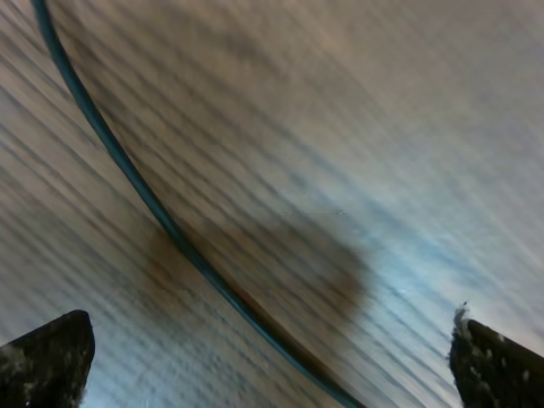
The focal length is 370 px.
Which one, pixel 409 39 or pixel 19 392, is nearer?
pixel 19 392

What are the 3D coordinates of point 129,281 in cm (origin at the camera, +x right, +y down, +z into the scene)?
(-4.7, 2.6, 12.2)

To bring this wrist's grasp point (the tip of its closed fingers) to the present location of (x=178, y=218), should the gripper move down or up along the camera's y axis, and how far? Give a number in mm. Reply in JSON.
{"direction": "up", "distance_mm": 29}

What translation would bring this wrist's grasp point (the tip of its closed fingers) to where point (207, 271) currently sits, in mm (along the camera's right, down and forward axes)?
(-22, -11, 29)

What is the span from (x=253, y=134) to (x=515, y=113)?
0.096 m

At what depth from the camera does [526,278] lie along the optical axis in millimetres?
134

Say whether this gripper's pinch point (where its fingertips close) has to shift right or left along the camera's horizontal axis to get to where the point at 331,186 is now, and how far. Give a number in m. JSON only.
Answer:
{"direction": "right", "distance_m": 0.020}

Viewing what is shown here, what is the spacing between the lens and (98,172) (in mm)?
121

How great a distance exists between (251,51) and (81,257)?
3.49 inches

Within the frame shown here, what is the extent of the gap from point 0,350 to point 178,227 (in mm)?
61

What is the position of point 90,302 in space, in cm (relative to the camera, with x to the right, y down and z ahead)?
(-6.0, 3.2, 12.1)

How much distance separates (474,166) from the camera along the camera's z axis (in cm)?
13.2

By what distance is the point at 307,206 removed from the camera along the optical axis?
0.416 feet

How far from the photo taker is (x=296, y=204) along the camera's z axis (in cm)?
12.7

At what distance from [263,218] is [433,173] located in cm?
6.3

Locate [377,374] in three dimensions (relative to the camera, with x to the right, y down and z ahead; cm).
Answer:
(3.8, 6.1, 13.0)

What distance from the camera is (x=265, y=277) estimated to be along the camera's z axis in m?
0.126

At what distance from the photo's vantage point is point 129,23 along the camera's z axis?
12.1 cm

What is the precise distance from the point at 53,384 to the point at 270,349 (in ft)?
0.217

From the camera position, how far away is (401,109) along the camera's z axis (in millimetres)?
129

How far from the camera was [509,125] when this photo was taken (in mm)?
133

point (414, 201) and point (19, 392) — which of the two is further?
point (414, 201)

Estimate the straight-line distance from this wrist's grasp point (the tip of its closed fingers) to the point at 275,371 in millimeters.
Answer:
40

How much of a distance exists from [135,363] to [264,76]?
106 mm
